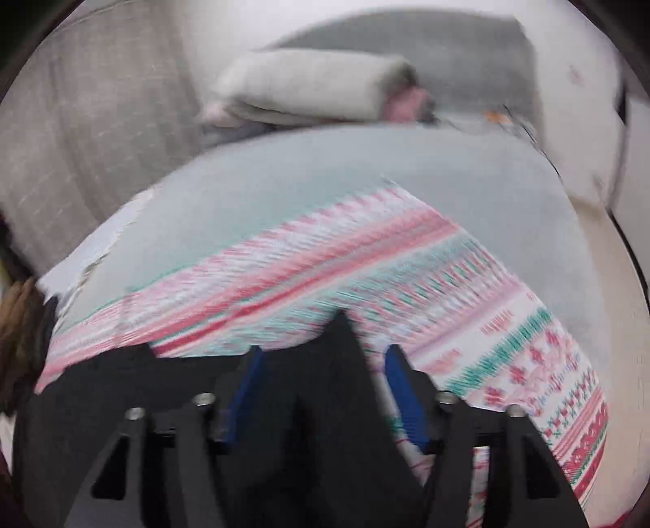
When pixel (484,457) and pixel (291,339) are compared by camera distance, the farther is pixel (291,339).
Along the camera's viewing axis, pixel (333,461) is 0.117m out.
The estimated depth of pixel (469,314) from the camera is 0.192m.
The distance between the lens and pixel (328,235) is 0.308m.
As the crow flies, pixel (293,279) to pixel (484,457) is 0.234m.
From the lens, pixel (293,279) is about 0.263m away.
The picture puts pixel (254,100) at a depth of 0.872m.
